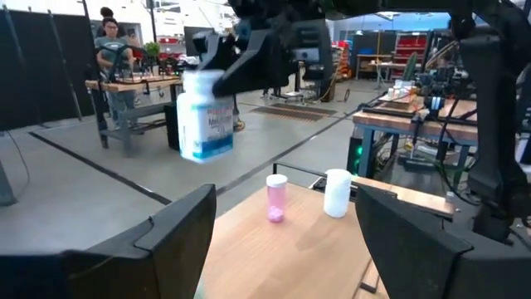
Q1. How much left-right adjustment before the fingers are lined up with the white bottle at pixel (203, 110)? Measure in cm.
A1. left by 7.0 cm

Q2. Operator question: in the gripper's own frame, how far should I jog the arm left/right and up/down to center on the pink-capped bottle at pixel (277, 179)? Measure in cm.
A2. right by 0.2 cm, down by 9.9 cm

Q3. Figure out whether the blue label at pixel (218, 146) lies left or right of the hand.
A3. left

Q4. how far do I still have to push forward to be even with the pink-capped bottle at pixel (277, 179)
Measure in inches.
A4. about 8.8 in

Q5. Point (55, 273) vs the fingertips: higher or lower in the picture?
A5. lower

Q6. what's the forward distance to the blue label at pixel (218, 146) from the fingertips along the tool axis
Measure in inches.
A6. about 6.6 in

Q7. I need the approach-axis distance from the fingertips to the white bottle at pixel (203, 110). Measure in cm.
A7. about 15.2 cm

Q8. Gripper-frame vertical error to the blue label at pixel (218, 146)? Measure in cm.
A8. down by 3.5 cm

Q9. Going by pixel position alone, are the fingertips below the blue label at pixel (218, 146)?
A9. yes

